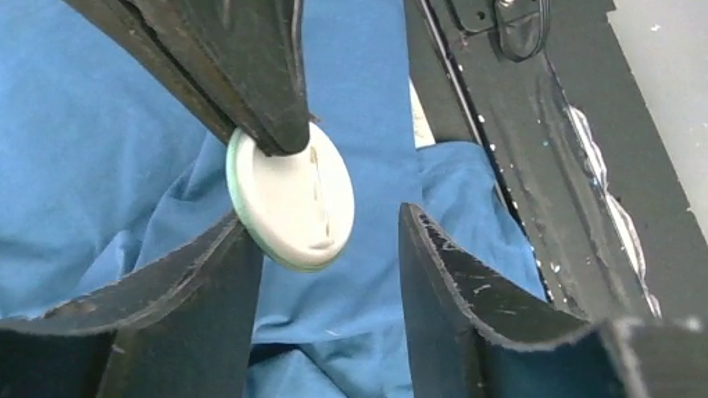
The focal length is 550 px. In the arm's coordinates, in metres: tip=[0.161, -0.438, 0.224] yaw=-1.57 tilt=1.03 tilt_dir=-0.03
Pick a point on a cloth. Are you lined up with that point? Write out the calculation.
Cloth: at (61, 174)
Spot straight below the gripper: (333, 214)
Error right in the picture ≈ -0.170 m
Error up in the picture ≈ 0.028 m
Picture right, in the arm's axes = (cos(yaw), sin(yaw)) = (cos(-1.57), sin(-1.57)) = (0.001, -1.000)
Picture up, in the arm's axes = (-sin(yaw), cos(yaw)) = (1.000, 0.001)
Move = error right × picture right + error up × picture up = -0.170 × (0.001, -1.000) + 0.028 × (1.000, 0.001) = (0.028, 0.170) m
Target = tip + move = (0.161, -0.438) + (0.028, 0.170) = (0.189, -0.268) m
Distance to move = √(0.028² + 0.170²) = 0.172 m
Lined up (within 0.02 m)? 0.172 ≥ 0.02, so no
